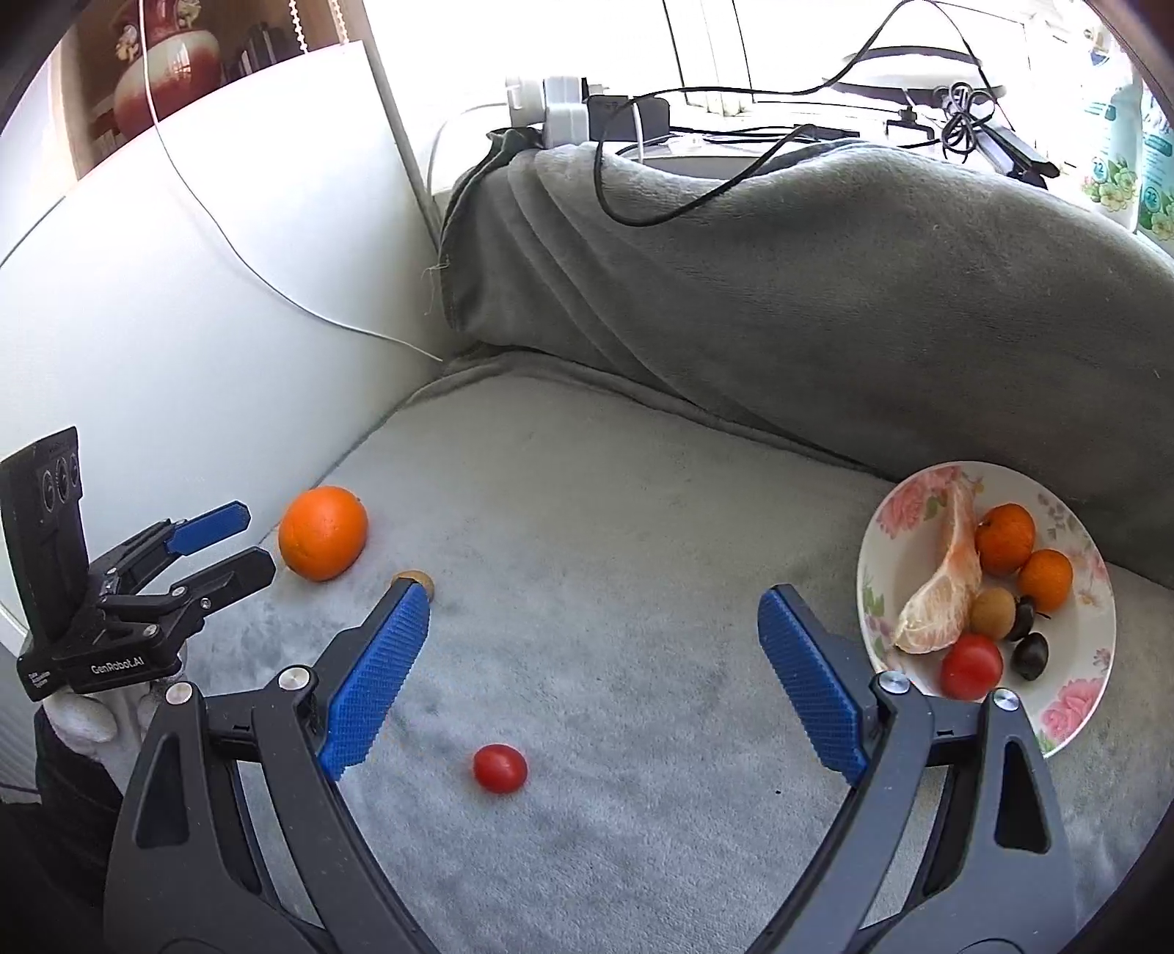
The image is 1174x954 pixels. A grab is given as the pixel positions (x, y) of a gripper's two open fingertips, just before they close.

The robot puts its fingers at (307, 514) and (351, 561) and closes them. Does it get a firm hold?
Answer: Yes

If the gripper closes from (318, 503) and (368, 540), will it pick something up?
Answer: Yes

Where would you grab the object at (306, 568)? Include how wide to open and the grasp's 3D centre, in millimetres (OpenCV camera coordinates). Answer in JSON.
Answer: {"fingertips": [[288, 579], [366, 496]], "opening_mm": 90, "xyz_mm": [-195, 54, 291]}

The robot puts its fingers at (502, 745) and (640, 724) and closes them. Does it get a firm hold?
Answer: No

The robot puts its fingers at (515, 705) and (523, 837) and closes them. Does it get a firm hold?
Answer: Yes

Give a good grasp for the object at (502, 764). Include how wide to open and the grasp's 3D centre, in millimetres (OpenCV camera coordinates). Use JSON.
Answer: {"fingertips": [[491, 814], [523, 729]], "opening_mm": 48, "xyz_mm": [-39, 144, 174]}

